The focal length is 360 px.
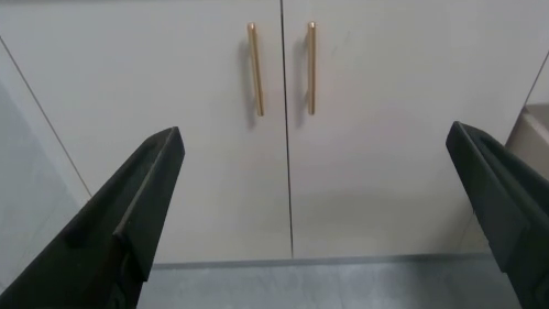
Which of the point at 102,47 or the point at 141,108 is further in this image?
the point at 141,108

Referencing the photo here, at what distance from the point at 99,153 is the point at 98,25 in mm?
234

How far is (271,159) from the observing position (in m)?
0.646

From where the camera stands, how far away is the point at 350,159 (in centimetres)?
65.0

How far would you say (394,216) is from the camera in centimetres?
75.8

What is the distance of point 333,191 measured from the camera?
706 mm

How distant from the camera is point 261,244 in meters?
0.819

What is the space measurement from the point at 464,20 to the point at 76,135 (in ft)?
2.031

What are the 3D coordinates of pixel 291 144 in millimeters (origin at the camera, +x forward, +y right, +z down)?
(622, 29, -18)

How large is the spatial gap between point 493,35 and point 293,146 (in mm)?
347

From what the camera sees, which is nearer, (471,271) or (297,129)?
(297,129)

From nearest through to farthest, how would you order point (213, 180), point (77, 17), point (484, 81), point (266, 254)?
point (77, 17), point (484, 81), point (213, 180), point (266, 254)

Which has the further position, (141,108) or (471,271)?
(471,271)

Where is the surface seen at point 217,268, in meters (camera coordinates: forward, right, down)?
(0.964, -0.152, 0.306)

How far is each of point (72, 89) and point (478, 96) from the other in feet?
2.070

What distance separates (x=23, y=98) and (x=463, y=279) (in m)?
1.025

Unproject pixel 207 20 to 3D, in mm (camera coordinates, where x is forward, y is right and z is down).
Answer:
(474, -88, -178)

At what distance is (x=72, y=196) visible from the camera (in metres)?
0.695

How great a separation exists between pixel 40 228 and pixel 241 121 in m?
0.387

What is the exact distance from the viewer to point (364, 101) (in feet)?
1.853

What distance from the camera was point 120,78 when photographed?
0.531 metres

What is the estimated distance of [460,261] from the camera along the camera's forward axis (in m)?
0.938

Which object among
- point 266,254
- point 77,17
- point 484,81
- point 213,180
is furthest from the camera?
point 266,254
